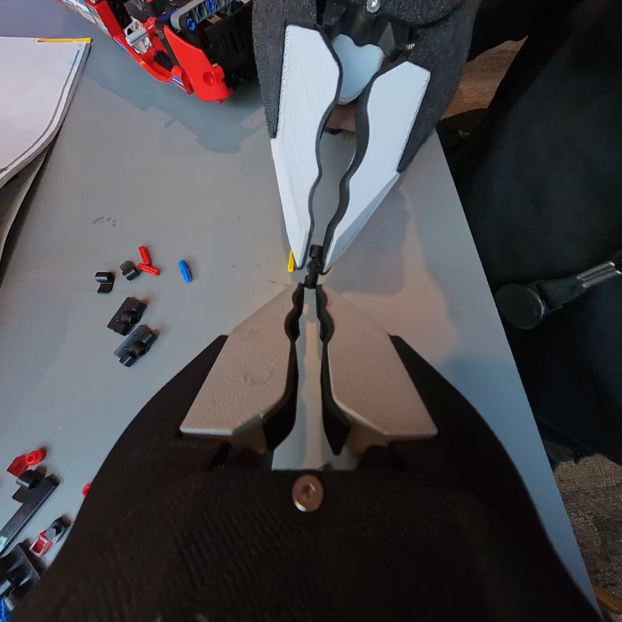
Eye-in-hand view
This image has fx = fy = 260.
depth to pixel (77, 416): 6 inches
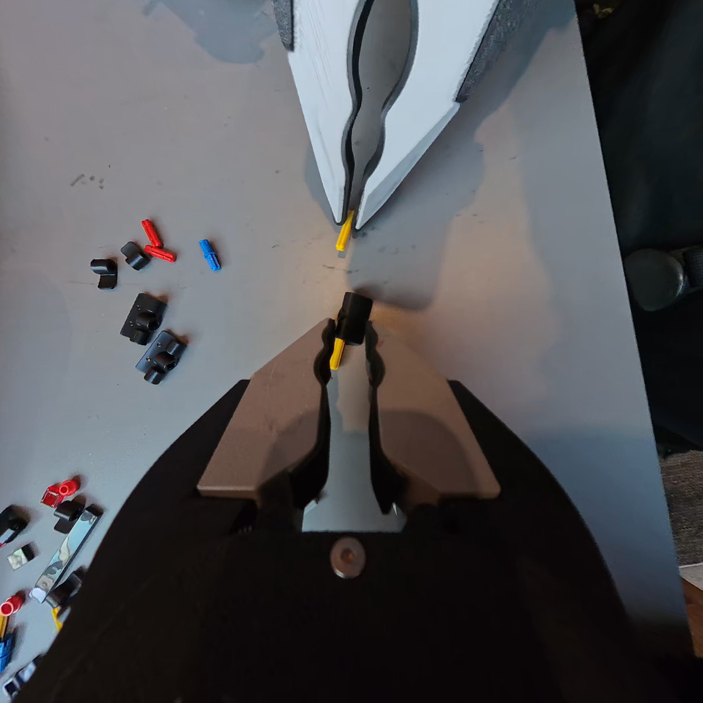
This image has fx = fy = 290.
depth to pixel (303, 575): 2 inches
